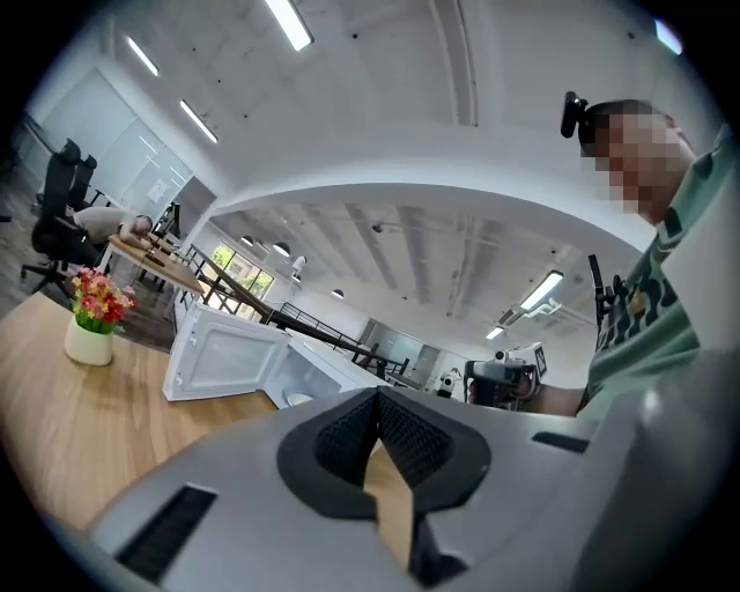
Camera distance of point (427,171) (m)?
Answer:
~1.059 m
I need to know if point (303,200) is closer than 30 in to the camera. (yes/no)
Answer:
No
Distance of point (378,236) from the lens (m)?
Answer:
~4.415 m
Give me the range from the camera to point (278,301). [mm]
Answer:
~6857 mm
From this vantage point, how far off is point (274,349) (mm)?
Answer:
~554 mm
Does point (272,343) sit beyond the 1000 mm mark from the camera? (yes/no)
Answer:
No
